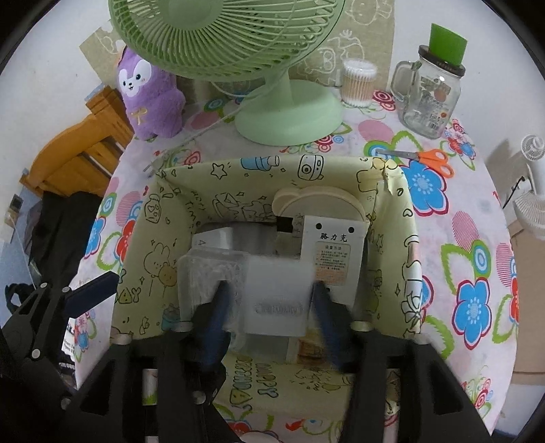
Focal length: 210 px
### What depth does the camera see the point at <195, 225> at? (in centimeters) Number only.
20.8

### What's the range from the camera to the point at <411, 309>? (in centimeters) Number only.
8.7

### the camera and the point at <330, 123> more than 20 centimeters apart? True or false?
true

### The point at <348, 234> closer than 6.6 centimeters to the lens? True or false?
false

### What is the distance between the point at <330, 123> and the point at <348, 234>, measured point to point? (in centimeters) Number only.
20.5

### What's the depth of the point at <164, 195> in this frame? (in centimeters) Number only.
16.2

